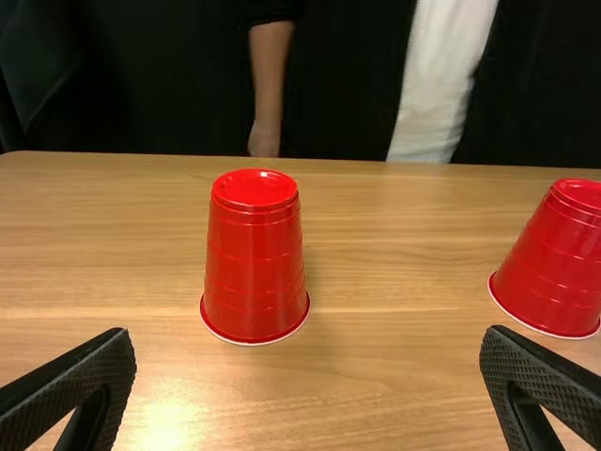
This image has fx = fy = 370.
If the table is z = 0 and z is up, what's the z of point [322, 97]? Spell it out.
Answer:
ninety-one millimetres
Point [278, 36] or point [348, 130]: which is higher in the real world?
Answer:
point [278, 36]
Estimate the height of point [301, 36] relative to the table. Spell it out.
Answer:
one hundred eighty-two millimetres
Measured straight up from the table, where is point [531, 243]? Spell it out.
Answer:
sixty-six millimetres
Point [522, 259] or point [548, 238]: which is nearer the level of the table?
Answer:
point [522, 259]
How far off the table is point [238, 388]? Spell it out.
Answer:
zero millimetres
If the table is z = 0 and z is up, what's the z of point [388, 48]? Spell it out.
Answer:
one hundred seventy-four millimetres
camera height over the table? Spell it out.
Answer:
two hundred twenty-eight millimetres
